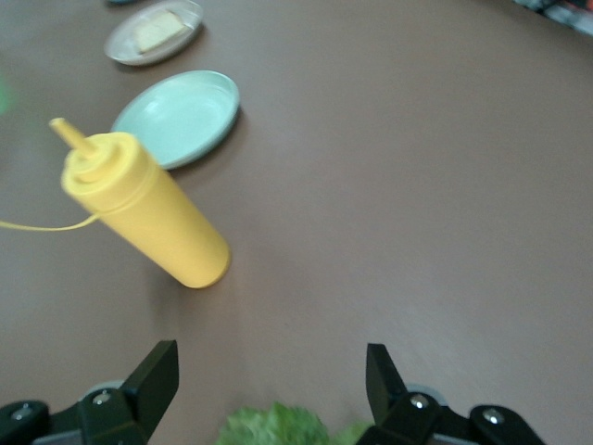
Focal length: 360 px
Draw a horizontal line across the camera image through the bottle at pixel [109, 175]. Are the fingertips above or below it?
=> below
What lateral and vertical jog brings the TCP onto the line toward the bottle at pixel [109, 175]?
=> left: 11.9 centimetres, then up: 8.3 centimetres
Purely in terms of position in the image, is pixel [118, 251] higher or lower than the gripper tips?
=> higher
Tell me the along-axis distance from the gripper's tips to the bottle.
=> around 9.3 centimetres
